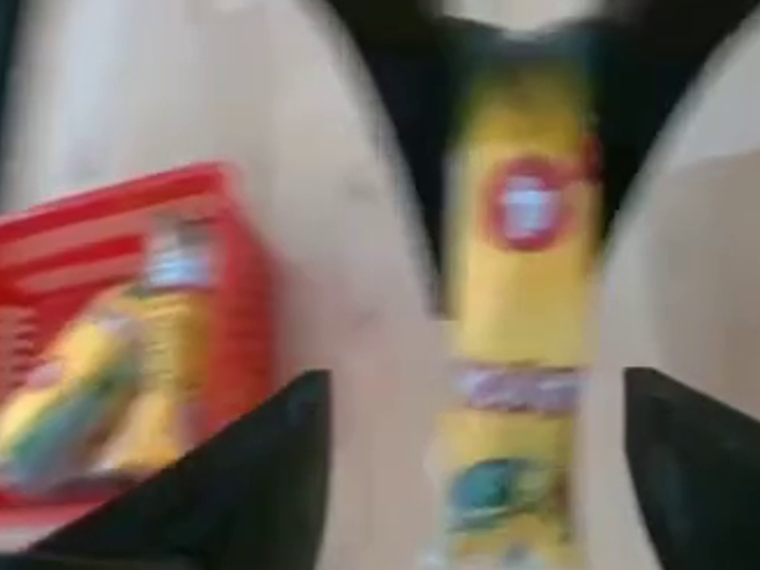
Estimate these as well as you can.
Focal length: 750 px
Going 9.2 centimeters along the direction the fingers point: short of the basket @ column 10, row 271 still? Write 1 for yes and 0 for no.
1

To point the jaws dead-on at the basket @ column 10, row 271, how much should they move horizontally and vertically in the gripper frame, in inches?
Move the gripper 6.9 inches left and 2.1 inches down.

